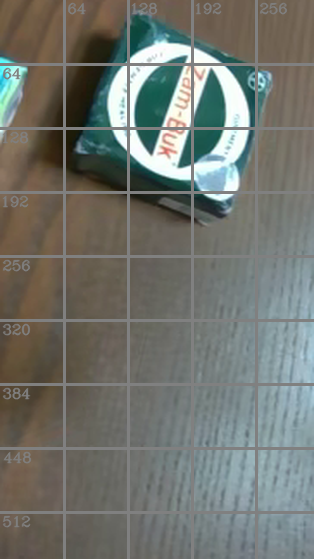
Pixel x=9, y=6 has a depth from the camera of 22.3 cm.
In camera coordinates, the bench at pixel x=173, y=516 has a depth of 21.2 cm.
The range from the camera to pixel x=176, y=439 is 21.5 cm.
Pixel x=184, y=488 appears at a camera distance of 21.4 cm.
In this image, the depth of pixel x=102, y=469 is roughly 20.9 cm.
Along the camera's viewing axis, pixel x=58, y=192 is 21.7 cm out.
